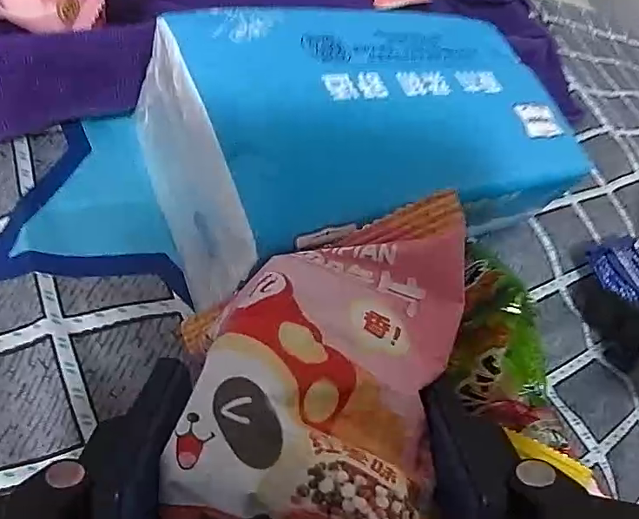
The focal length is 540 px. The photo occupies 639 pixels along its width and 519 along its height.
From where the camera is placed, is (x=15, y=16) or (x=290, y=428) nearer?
(x=290, y=428)

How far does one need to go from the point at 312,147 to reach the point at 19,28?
0.12 metres

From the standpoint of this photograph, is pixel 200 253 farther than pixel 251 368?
Yes

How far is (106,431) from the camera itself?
0.09 m

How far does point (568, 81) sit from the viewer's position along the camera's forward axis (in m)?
0.33

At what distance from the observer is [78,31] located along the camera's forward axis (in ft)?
0.50

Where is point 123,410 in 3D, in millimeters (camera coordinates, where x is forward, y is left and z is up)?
(141, 55, -44)

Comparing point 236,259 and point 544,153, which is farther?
point 544,153

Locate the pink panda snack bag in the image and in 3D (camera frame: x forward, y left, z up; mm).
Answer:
[315, 396], at (92, 1, -24)

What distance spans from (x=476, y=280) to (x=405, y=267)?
45mm

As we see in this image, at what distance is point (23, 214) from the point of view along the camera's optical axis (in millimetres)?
155

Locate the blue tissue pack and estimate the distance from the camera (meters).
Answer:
(359,102), 0.151 meters

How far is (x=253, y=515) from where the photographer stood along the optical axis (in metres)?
0.08

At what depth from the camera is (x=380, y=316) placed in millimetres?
109

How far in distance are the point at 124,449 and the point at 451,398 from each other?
62 millimetres

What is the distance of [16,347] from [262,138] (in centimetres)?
9.4

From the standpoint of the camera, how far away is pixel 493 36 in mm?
212

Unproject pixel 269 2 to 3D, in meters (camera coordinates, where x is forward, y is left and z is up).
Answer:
(0.249, 0.025, 0.131)

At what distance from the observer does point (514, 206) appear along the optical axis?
19.3 centimetres
